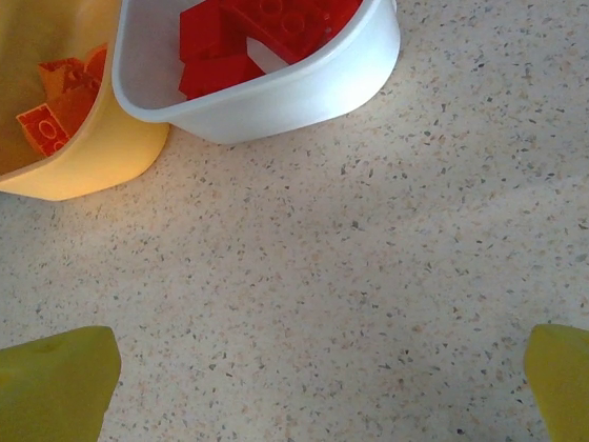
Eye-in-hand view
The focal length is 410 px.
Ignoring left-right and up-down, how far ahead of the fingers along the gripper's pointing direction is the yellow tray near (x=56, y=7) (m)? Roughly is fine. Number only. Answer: 0.35
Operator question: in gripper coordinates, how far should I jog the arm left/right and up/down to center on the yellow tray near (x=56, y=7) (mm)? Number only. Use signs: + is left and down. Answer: (+244, -59)
